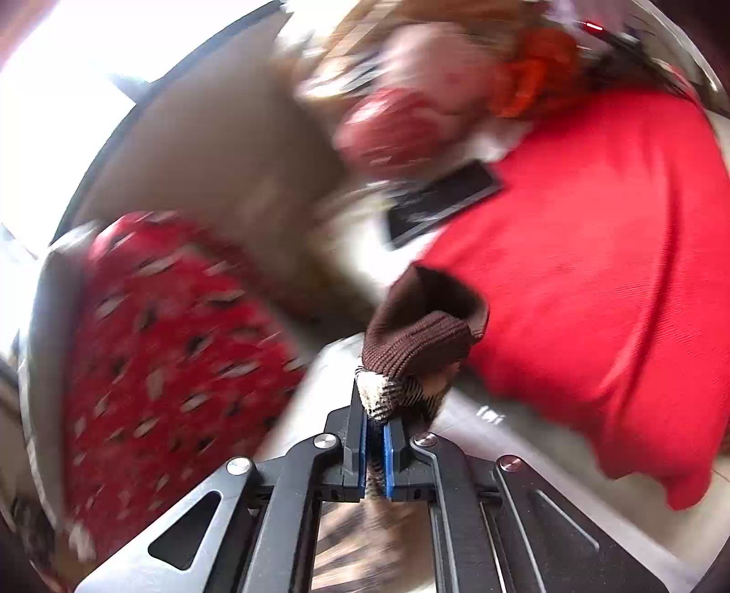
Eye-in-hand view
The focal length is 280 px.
Which of the point at (436, 530) and the point at (397, 214) is at the front, depth-wise?
the point at (436, 530)

Which of the point at (460, 409) and the point at (409, 366) is at the front, depth-wise?
the point at (409, 366)

Which of the point at (388, 254) and the point at (368, 413) is at the front, depth-wise?
the point at (368, 413)

Work out how far the point at (301, 536) is from the camera's viewpoint.
about 4.3cm

Measure the point at (301, 536) to the point at (436, 530), straight line.
about 3.0cm

